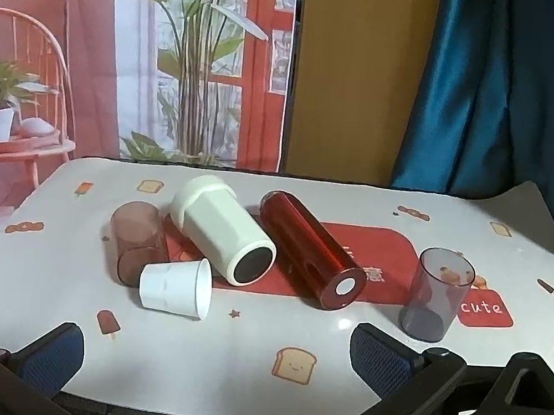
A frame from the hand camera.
Prompt: If an outpainting tool extended the scene outward past the shiny red cup located at column 312, row 258, away from the small white cup located at column 176, row 287, which border would grow, left or right?
Response: right

Prompt: Does a push to the right in the image carry the shiny red cup located at column 312, row 258 toward or away from the tall white cup located at column 223, row 237?
Response: away from

Prompt: In the camera's view, which way would the tall white cup located at column 223, row 237 need to slide to line up with the dark translucent cup located at column 436, row 294: left or right?
Response: right

Prompt: Should a gripper that must stay clear of the brown translucent cup located at column 140, row 243 avoid moving left from the dark translucent cup located at column 436, row 294, as seen by the camera?
Response: yes

Prompt: Which side of the brown translucent cup located at column 140, row 243 do I nudge, right or left, so it ends up closer to the middle of the image?
Response: left

